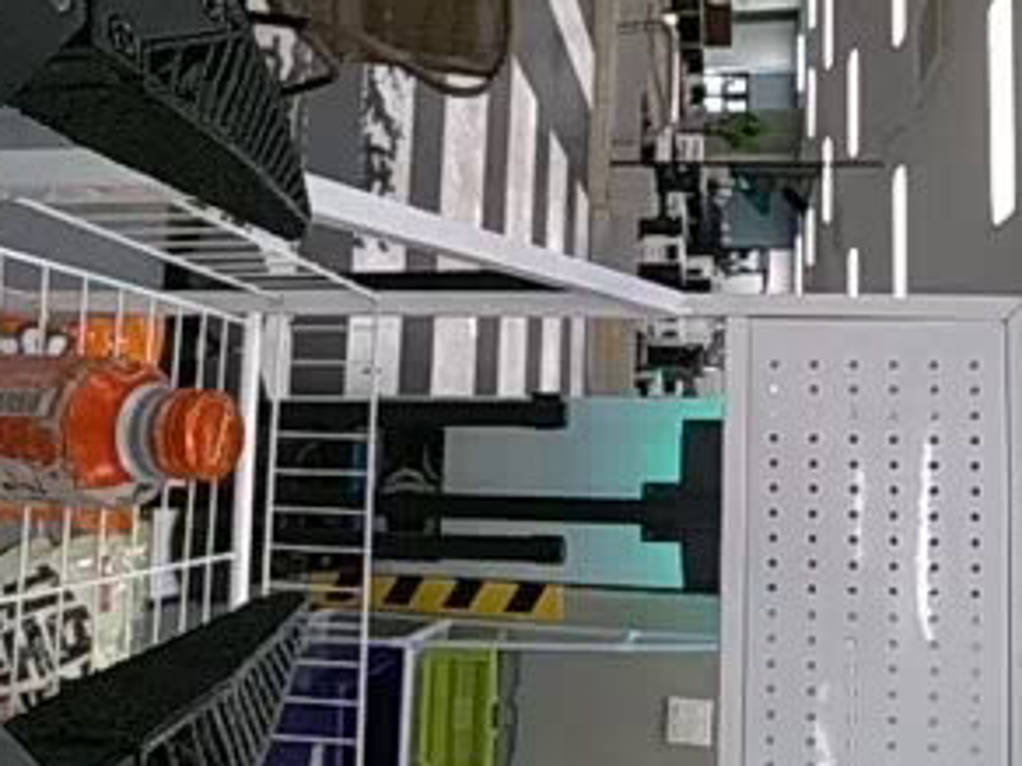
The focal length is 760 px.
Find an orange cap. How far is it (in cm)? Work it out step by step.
Position in the image: (201, 435)
Opposite edges: (199, 389), (199, 480)
Size in pixels = 480 - 389 = 91 px
Actual size ~ 3.7 cm
Depth = focal length * actual size / size in pixels = 760 * 3.7 / 91 = 30.9 cm
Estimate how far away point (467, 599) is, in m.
2.156
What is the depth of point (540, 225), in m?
4.738
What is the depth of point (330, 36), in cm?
157.5
